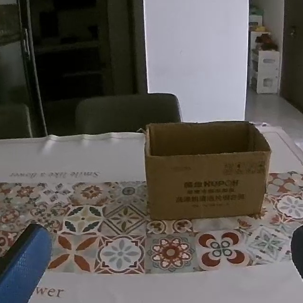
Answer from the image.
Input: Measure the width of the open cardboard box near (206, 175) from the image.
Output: Roughly 22.9 cm.
